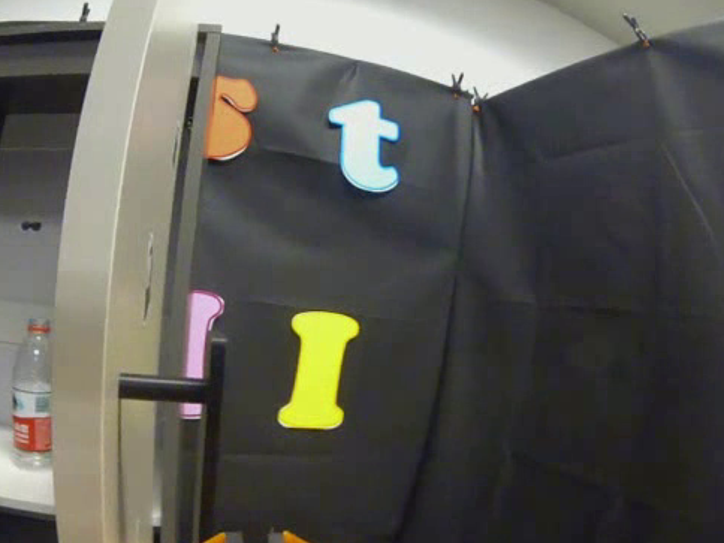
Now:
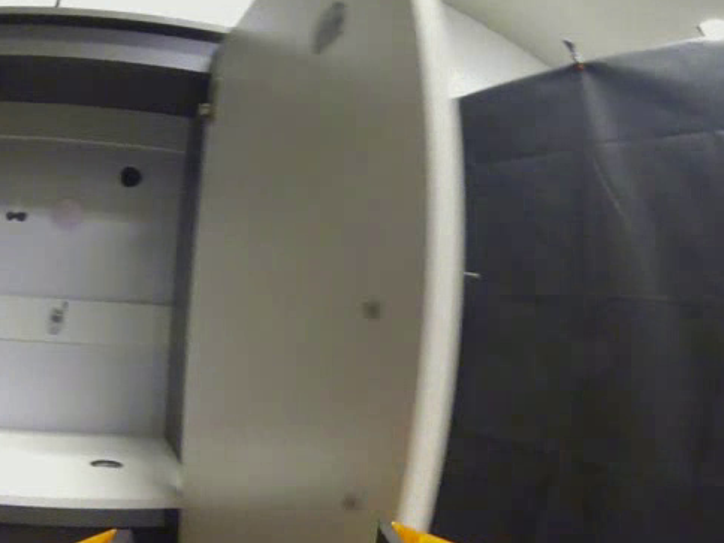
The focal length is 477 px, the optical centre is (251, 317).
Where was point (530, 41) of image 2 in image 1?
[599, 19]
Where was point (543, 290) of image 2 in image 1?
[612, 303]
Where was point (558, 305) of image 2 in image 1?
[627, 321]
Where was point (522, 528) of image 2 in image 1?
out of view
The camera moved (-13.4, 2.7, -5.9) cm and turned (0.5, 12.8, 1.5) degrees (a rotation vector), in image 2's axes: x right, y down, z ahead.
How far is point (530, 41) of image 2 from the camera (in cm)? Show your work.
In image 1: (599, 19)
Lens distortion: too large to triangulate
Estimated depth ≈ 188.1 cm
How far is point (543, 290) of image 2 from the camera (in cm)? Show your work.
In image 1: (612, 303)
Lens distortion: too large to triangulate
Estimated depth ≈ 87.7 cm
